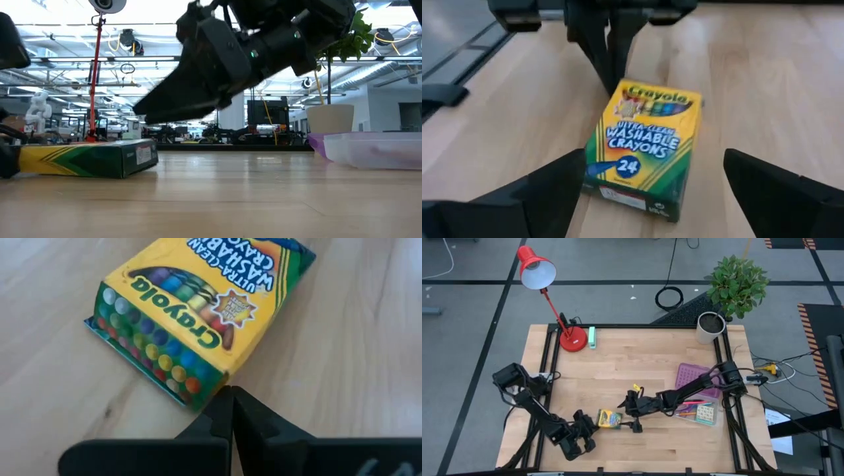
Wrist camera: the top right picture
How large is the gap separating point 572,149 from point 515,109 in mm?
84

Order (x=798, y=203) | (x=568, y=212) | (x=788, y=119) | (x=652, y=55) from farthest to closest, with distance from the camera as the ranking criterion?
1. (x=652, y=55)
2. (x=788, y=119)
3. (x=568, y=212)
4. (x=798, y=203)

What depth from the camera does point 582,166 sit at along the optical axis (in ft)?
0.33

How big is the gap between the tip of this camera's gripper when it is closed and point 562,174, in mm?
48

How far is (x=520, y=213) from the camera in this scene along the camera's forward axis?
0.06 metres

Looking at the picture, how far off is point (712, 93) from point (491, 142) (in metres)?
0.21

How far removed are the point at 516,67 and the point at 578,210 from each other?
0.660 ft

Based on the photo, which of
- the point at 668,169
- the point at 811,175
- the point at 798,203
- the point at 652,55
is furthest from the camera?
the point at 652,55

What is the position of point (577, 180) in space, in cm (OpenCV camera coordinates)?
(-2.5, 2.7, 9.4)

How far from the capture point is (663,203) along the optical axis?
127 millimetres

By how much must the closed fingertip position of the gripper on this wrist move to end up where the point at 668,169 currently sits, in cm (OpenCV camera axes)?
(1.1, 1.2, 2.5)

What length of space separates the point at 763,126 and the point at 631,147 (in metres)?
0.12

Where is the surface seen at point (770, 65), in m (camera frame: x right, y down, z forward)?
(0.156, -0.063, 0.242)

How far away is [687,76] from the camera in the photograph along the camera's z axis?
9.25 inches

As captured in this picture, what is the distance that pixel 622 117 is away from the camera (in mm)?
165

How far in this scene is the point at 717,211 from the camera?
0.14 meters

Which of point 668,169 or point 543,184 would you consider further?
point 668,169

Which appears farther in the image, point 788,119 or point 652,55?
point 652,55

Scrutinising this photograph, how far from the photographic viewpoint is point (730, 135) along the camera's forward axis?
0.599 ft

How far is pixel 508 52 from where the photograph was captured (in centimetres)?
28.4

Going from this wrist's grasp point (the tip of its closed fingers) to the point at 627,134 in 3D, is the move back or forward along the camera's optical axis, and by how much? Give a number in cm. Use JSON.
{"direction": "forward", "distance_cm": 4.5}

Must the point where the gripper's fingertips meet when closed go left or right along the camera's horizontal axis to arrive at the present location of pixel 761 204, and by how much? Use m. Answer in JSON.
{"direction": "right", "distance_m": 0.037}

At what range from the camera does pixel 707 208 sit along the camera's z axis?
145 millimetres

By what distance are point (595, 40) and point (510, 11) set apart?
7.1 centimetres

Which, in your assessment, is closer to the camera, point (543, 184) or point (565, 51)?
point (543, 184)

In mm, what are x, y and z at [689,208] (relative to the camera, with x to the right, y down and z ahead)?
(38, 60, 145)

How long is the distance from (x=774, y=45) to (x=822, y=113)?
114 mm
